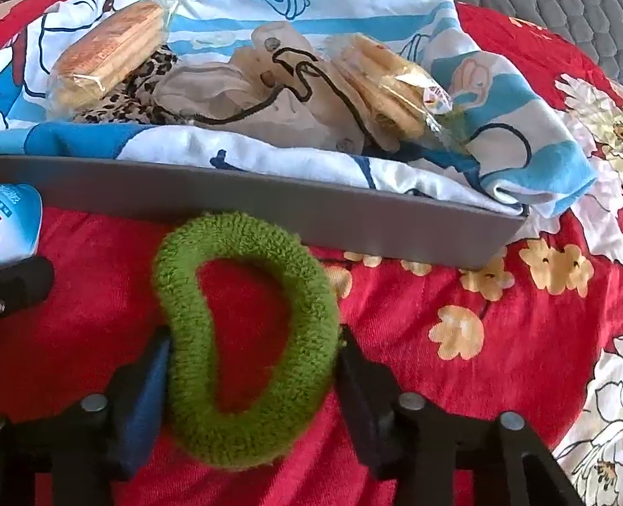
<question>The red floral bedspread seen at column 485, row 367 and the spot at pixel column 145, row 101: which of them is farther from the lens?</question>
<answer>The more distant is the spot at pixel column 145, row 101.</answer>
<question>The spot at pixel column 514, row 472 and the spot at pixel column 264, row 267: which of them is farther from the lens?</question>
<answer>The more distant is the spot at pixel column 264, row 267.</answer>
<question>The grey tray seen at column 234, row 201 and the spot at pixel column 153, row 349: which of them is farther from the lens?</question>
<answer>The more distant is the grey tray seen at column 234, row 201.</answer>
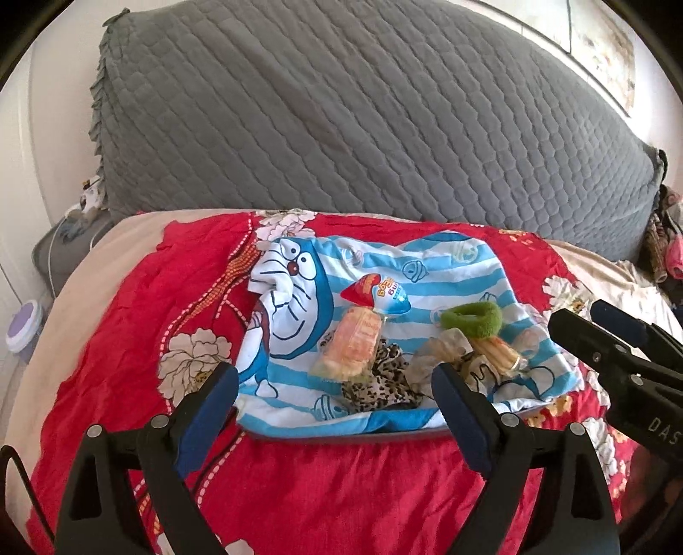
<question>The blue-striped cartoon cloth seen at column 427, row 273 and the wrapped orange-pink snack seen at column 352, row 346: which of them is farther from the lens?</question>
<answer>The more distant is the blue-striped cartoon cloth.</answer>
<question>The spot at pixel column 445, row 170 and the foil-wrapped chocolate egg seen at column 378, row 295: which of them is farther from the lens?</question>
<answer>The more distant is the spot at pixel column 445, row 170.</answer>
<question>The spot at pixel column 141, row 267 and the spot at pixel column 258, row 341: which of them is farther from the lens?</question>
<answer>The more distant is the spot at pixel column 141, row 267.</answer>
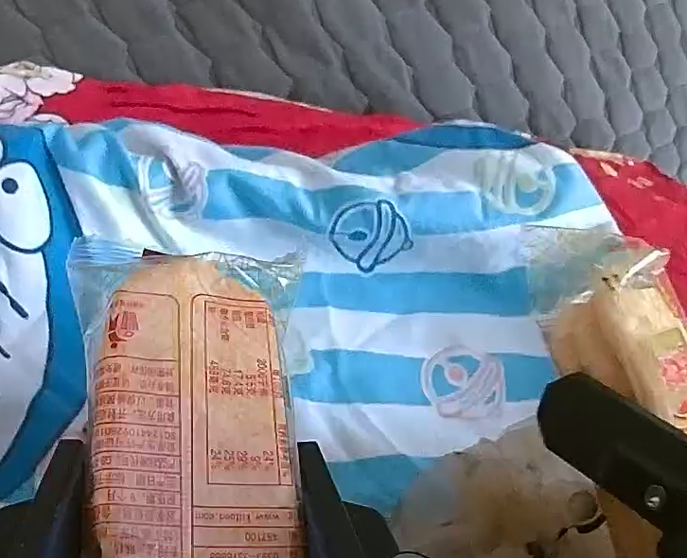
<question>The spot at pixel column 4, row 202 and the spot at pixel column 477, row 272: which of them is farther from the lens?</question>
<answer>The more distant is the spot at pixel column 477, row 272.</answer>
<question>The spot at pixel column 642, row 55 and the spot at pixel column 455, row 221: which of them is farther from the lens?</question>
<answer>The more distant is the spot at pixel column 642, row 55.</answer>
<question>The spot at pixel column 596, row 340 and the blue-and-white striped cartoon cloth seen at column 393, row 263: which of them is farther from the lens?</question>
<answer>The more distant is the blue-and-white striped cartoon cloth seen at column 393, row 263.</answer>
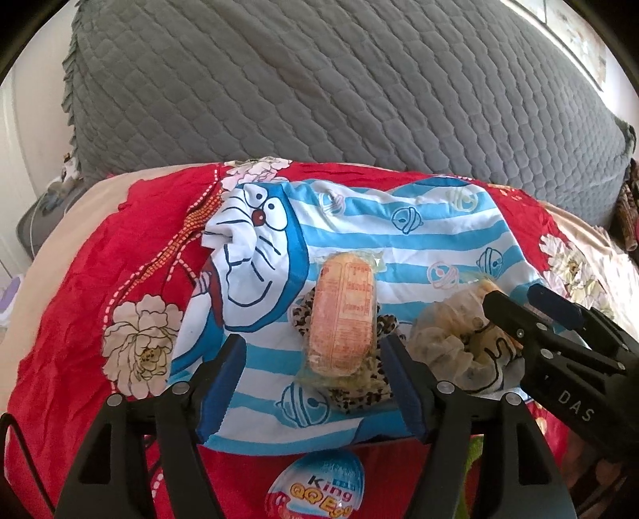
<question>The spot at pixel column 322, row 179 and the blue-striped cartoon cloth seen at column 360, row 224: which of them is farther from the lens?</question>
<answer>The more distant is the spot at pixel column 322, row 179.</answer>
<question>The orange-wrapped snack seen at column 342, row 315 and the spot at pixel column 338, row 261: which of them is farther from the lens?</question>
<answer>The more distant is the spot at pixel column 338, row 261.</answer>
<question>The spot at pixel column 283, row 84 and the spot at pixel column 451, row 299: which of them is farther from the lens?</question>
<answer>The more distant is the spot at pixel column 283, row 84.</answer>
